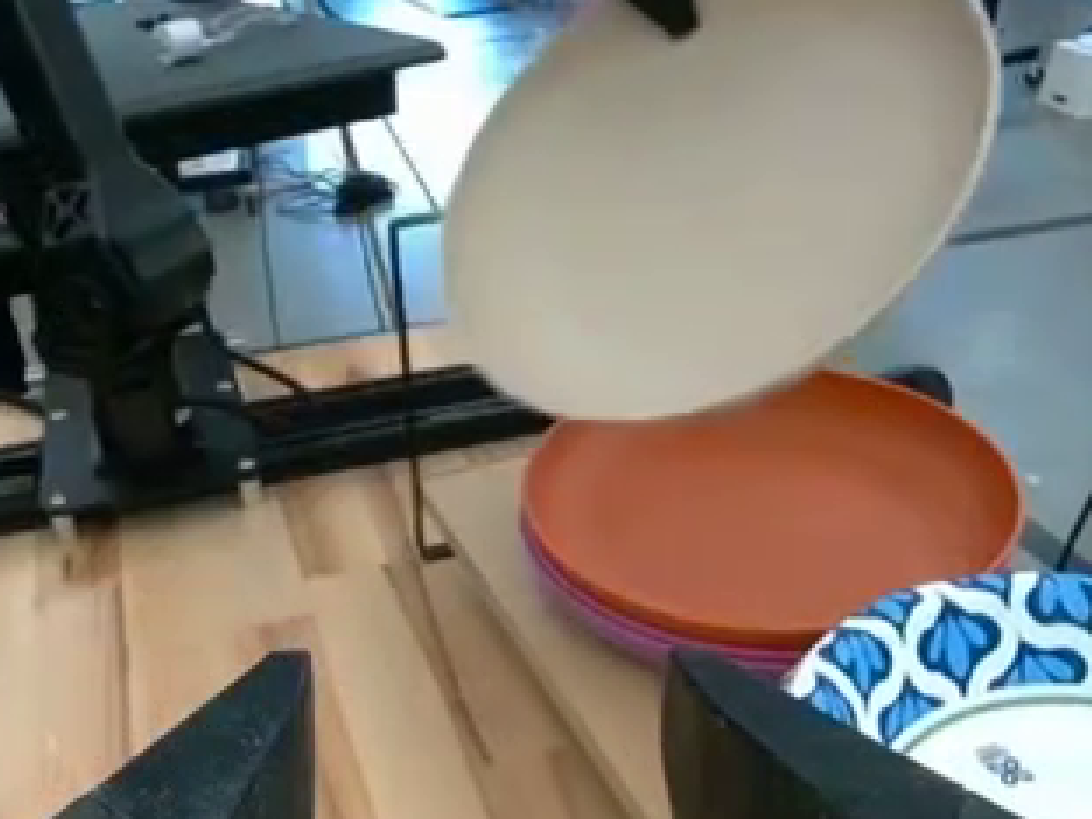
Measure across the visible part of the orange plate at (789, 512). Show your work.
Physical size: about 19.1 cm
Edges: (544, 571), (1018, 476)
Size in the image = sqrt((1018 - 544)^2 + (571 - 476)^2) = 483 px
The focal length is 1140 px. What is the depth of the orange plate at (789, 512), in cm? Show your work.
Distance = focal length * physical size / size in the image = 1140 * 19.1 / 483 = 45.1 cm
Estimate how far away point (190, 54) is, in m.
1.05
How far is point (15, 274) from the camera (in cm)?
91.4
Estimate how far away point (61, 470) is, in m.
0.66
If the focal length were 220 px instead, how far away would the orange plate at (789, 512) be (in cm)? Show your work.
Distance = focal length * physical size / size in the image = 220 * 19.1 / 483 = 8.7 cm
